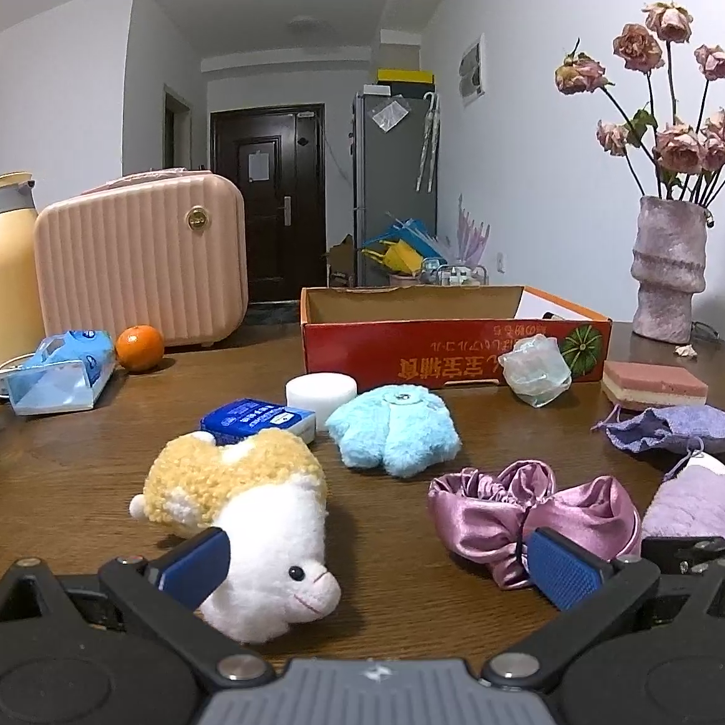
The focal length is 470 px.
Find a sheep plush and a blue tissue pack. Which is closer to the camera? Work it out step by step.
Sheep plush: at (259, 488), depth ≈ 21.1 cm
Blue tissue pack: at (234, 420), depth ≈ 33.3 cm
Depths: 21.1 < 33.3
Closer to the camera: sheep plush
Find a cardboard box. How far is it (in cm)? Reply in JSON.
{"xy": [429, 336], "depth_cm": 43.4}
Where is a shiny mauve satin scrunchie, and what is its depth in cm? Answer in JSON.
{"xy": [481, 513], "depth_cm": 21.5}
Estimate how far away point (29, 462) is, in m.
0.322
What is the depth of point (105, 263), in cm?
52.2
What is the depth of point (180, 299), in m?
0.565
